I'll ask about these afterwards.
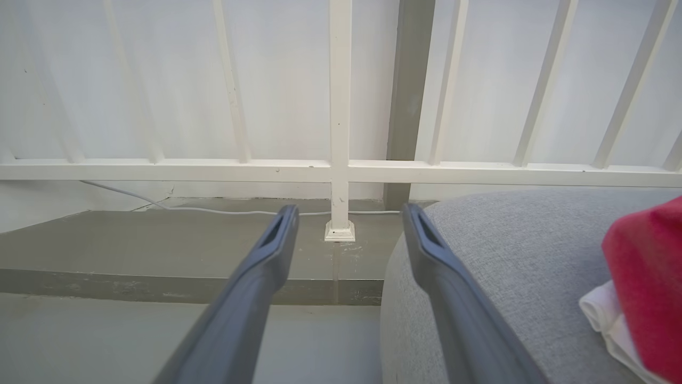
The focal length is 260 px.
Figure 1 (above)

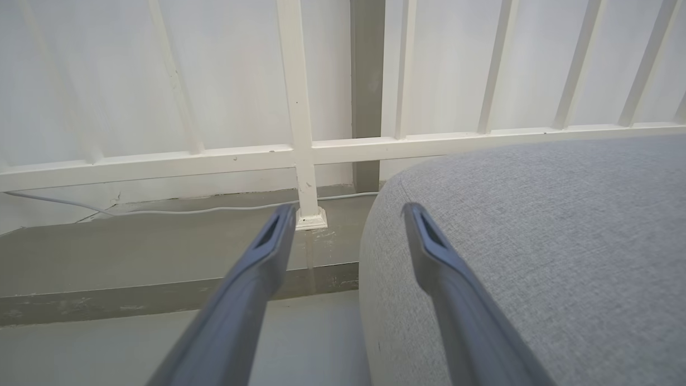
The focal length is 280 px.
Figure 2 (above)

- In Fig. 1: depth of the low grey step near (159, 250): 58.2 centimetres
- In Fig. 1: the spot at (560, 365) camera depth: 12.3 centimetres
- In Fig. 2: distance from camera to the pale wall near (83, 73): 62.8 centimetres
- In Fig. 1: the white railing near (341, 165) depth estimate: 54.8 centimetres
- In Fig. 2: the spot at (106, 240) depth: 58.9 centimetres
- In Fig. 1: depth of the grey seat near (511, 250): 19.3 centimetres
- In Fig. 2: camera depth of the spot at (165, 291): 48.4 centimetres
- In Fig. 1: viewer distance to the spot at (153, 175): 55.5 centimetres
